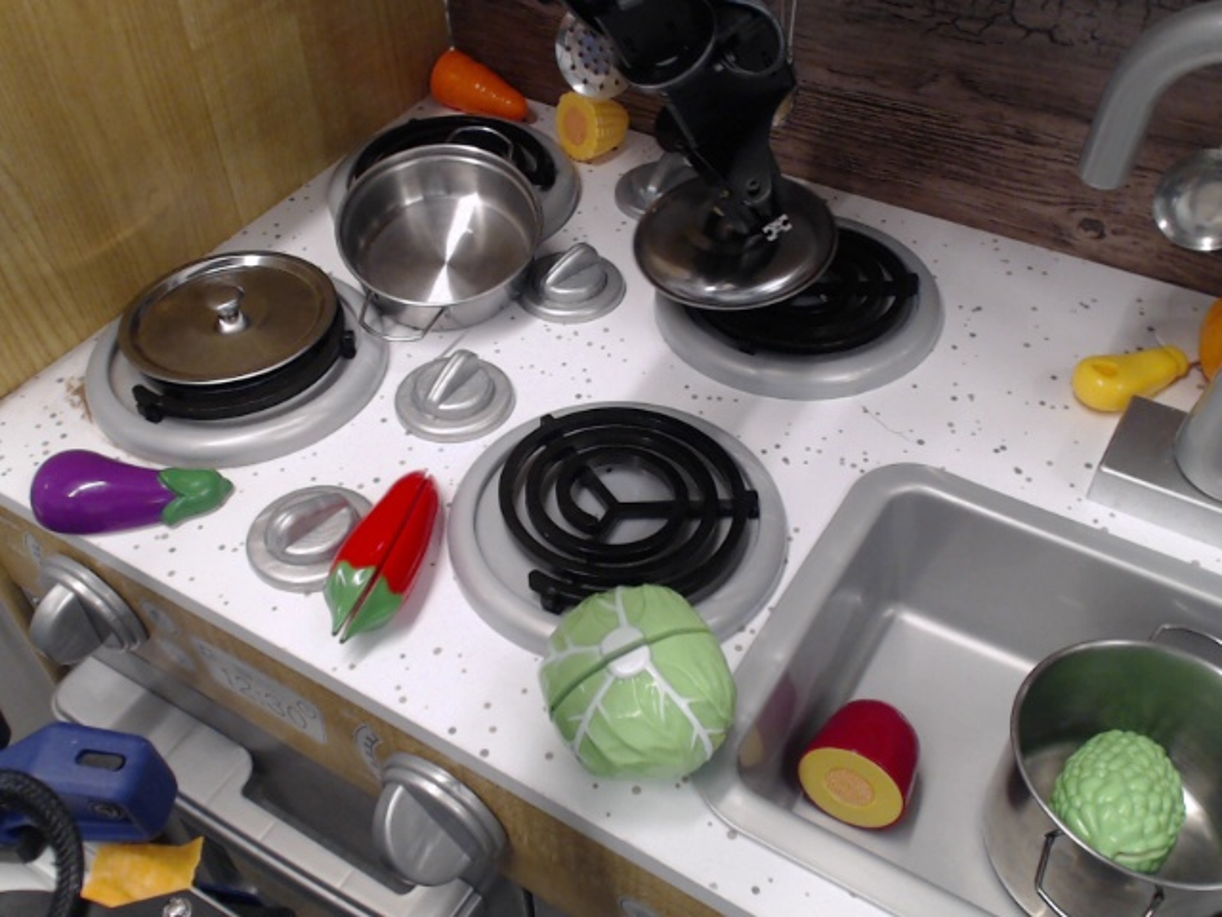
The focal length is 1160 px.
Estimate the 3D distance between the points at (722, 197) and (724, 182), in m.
0.006
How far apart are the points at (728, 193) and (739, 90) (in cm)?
4.2
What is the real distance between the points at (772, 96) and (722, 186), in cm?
3.9
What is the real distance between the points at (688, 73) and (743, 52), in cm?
2.7
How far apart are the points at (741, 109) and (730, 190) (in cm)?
3.1
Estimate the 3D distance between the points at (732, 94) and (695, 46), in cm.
3.2
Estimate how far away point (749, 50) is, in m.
0.429
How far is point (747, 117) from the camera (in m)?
0.456
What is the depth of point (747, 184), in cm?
44.5
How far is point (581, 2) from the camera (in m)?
0.403
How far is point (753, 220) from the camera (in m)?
0.503
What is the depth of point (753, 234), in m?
0.510
